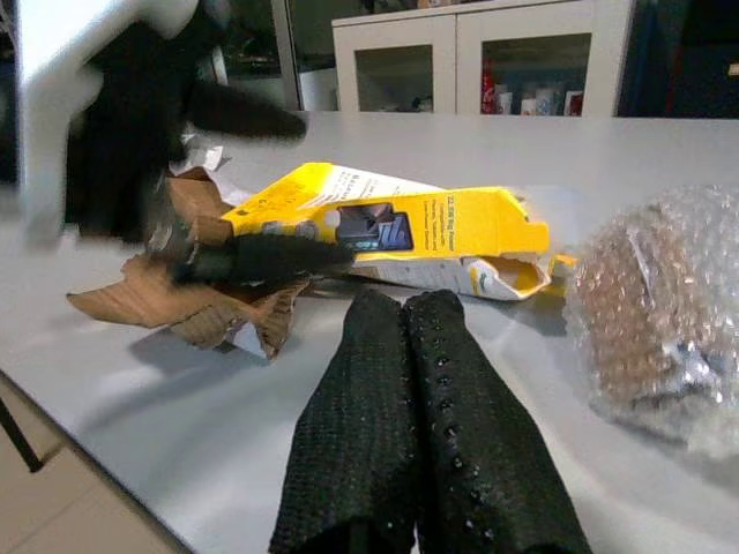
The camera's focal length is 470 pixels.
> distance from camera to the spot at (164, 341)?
9.6 inches.
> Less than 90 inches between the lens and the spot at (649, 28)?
Yes.
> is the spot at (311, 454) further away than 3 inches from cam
No.
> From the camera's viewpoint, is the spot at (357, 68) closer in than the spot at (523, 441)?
No.
